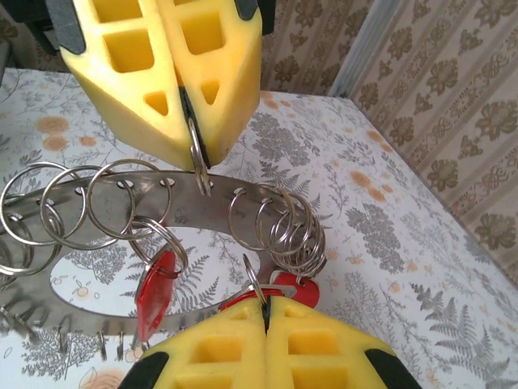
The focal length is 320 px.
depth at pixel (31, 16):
0.11 meters
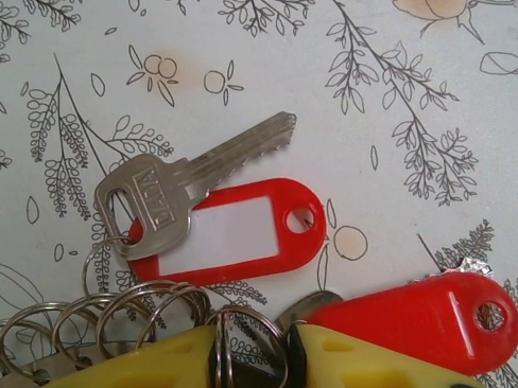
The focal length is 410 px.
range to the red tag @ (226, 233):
0.10 meters
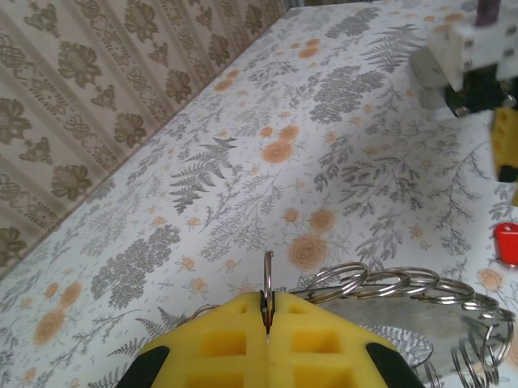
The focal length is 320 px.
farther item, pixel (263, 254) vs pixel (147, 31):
pixel (147, 31)
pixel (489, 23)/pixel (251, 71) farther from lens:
pixel (251, 71)
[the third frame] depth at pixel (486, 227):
0.29 meters
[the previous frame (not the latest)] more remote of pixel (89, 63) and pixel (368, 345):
pixel (89, 63)
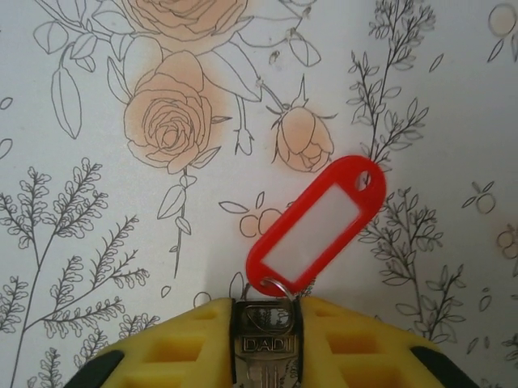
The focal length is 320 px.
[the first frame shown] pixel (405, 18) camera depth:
0.70 meters
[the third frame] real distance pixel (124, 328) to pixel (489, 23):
0.40 meters
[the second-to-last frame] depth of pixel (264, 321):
0.07 meters
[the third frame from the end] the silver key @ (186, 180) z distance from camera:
0.10 meters
